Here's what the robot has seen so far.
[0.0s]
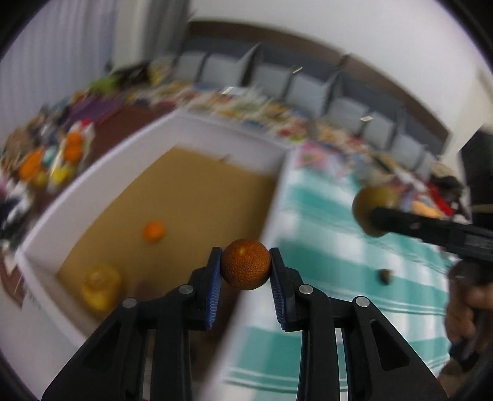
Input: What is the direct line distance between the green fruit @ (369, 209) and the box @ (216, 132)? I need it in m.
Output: 0.386 meters
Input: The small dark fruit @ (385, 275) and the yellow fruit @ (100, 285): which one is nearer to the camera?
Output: the yellow fruit
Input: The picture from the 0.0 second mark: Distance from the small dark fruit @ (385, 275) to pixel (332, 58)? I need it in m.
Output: 1.429 meters
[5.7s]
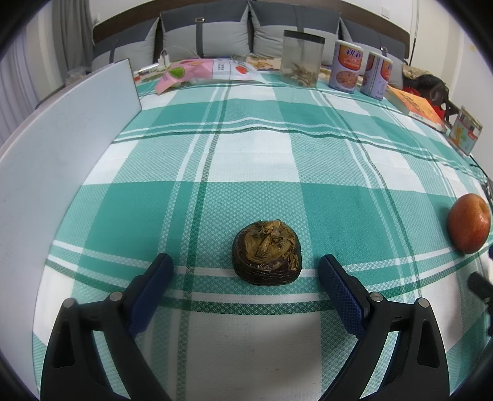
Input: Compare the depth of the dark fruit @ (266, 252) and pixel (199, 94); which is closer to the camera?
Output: the dark fruit @ (266, 252)
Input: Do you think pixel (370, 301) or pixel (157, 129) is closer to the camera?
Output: pixel (370, 301)
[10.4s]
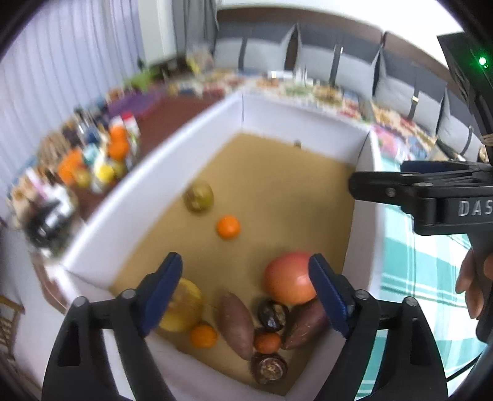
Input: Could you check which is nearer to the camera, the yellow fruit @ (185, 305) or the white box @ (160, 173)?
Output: the yellow fruit
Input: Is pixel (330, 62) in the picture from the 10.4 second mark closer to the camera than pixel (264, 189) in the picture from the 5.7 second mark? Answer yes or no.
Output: no
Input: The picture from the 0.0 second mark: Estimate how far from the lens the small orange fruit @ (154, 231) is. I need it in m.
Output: 0.281 meters
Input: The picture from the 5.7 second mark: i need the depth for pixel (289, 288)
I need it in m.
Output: 0.103 meters
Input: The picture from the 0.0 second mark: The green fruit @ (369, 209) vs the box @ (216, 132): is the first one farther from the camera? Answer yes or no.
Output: no
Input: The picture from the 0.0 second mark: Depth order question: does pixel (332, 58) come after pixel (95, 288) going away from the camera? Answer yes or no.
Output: yes
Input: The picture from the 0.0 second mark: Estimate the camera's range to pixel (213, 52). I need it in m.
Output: 1.034 meters
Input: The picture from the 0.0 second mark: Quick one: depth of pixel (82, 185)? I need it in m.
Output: 0.221 meters
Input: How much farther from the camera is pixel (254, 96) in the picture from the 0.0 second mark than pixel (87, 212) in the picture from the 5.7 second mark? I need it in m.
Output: 0.918 meters
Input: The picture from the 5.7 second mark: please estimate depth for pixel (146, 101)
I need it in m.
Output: 0.289 meters
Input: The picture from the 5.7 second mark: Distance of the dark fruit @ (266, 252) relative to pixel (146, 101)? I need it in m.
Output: 0.354 meters
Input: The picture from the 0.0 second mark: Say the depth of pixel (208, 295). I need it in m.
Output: 0.073 meters
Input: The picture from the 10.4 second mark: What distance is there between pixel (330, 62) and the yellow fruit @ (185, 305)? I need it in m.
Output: 1.334 meters
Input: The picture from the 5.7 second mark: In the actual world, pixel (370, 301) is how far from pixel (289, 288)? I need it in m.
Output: 0.051 meters
